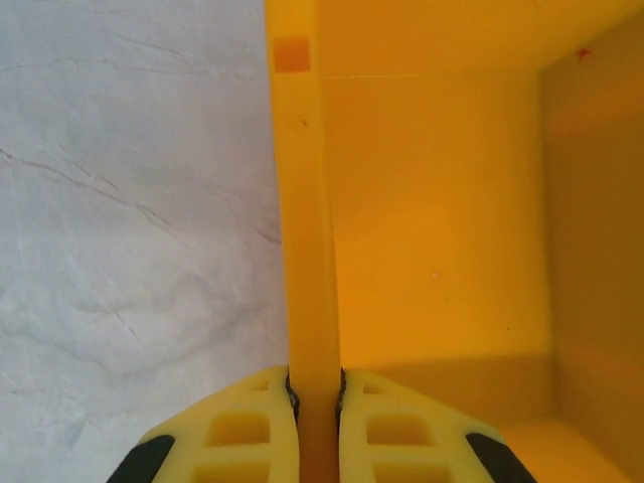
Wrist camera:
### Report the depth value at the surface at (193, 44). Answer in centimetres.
around 15.5 centimetres

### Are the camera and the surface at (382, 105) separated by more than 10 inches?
no

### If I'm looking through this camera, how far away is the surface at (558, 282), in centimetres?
around 15.8 centimetres

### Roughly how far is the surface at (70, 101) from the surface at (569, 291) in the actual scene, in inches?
around 8.2 inches

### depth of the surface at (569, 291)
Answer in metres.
around 0.154 metres

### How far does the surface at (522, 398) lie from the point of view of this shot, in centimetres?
around 16.2 centimetres

